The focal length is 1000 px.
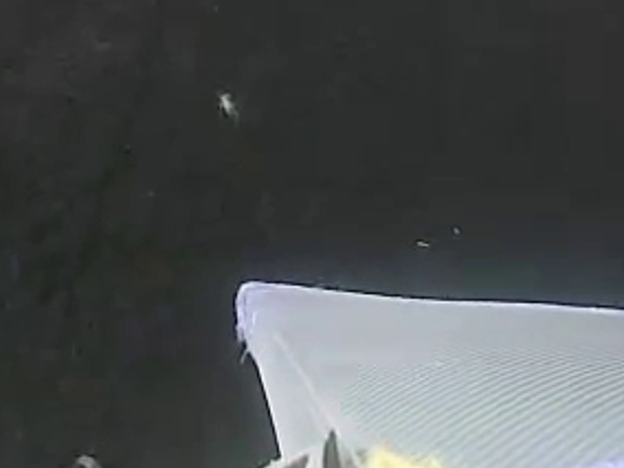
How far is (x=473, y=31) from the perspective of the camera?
33.8 cm

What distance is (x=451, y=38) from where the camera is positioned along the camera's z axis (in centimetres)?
33.7

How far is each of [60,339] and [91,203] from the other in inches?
1.68

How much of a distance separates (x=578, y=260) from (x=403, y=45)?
0.09 meters

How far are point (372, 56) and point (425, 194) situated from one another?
53 millimetres

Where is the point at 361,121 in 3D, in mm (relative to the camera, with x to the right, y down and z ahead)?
(16, -36, 321)

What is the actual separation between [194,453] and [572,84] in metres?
0.17

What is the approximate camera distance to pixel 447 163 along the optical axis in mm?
316

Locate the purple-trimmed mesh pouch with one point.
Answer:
(594, 394)

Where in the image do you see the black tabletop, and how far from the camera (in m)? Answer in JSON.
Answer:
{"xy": [93, 99], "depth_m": 0.321}

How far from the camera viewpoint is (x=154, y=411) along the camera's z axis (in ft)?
0.92

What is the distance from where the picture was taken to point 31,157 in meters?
0.31

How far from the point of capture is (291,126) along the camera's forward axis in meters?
0.32

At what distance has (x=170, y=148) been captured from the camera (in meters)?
0.32

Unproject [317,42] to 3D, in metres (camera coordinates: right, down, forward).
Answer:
(0.002, -0.063, 0.334)

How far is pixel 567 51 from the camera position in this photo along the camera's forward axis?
33.6 centimetres
